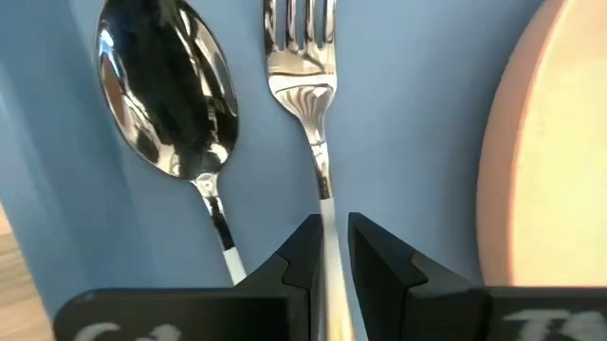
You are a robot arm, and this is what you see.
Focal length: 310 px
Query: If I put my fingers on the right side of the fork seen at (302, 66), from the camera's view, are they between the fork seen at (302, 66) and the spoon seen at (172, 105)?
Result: no
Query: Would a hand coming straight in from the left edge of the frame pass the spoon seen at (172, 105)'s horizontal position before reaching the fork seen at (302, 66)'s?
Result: yes
